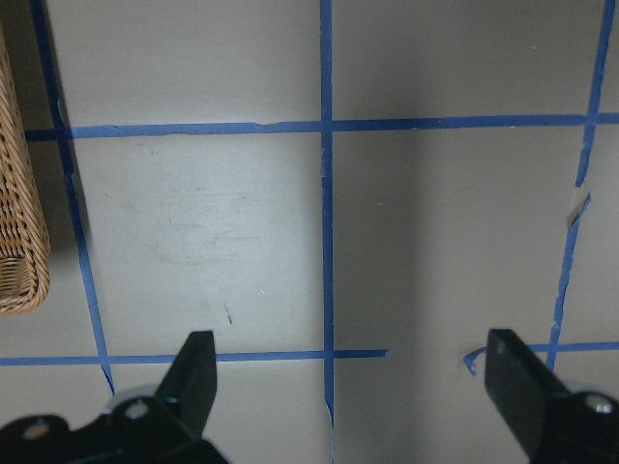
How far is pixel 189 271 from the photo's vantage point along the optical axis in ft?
1.454

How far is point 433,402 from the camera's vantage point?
1.628 ft

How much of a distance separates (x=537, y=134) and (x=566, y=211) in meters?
0.082

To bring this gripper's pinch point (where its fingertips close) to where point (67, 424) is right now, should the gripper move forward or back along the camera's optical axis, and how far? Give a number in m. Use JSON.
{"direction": "back", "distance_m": 0.059}

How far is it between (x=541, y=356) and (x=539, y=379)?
16.61 inches

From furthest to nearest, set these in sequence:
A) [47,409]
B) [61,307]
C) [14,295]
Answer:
[47,409] > [61,307] > [14,295]

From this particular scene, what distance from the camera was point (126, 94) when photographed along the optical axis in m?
0.390

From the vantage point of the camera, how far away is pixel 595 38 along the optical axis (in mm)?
381

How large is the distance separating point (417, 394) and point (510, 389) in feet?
1.293

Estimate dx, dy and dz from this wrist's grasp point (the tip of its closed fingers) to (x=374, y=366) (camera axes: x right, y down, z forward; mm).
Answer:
(49, 107, 322)

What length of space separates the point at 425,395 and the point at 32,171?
17.74 inches

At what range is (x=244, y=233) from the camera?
43.2cm

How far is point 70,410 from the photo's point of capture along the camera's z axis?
49.4cm

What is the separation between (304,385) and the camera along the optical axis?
487 millimetres

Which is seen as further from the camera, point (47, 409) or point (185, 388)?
point (47, 409)

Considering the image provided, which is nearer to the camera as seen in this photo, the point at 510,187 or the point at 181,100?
the point at 181,100

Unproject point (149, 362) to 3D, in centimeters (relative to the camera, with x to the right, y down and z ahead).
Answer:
(-17.7, 14.0, 47.6)

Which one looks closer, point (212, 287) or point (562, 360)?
point (212, 287)

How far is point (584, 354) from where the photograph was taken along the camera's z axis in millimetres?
480

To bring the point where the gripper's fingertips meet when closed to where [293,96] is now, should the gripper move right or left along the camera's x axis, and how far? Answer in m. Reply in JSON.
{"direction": "left", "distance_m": 0.032}

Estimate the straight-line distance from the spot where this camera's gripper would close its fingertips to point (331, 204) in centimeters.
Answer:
27.2

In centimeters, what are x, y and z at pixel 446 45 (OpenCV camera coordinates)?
(10.9, -15.6, 38.1)

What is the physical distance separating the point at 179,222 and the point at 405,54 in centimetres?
25.3

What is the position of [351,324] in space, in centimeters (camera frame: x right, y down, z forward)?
(3.5, 9.6, 46.4)

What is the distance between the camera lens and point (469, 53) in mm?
384

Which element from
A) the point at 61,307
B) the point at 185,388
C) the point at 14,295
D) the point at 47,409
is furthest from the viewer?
the point at 47,409

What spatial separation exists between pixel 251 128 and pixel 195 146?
0.053 meters
